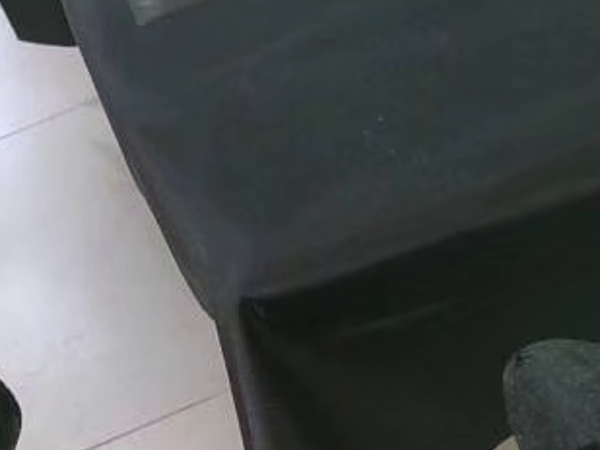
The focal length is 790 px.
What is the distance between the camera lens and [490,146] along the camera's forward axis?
195mm

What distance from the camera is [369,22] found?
0.224 meters

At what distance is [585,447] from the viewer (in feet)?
0.264

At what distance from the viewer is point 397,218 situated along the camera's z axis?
18.7 cm

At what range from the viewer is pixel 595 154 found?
19.3cm

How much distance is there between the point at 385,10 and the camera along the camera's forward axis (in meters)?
0.226

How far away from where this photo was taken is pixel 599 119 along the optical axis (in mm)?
197
